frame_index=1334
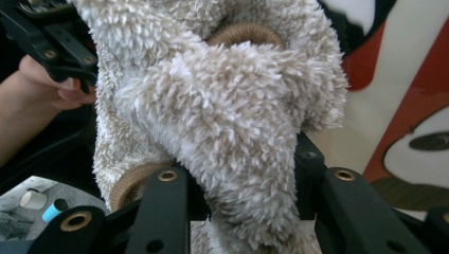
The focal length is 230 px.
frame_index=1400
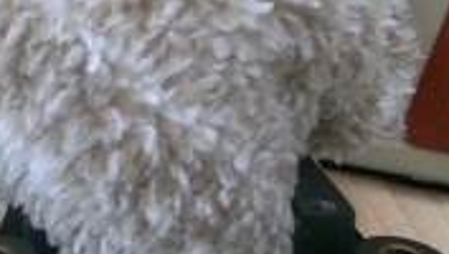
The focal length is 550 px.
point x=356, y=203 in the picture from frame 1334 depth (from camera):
0.060 m.
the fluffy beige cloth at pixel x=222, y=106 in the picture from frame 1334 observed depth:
0.073 m.
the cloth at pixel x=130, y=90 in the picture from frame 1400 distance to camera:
0.073 m.
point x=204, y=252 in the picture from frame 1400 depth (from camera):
0.074 m.
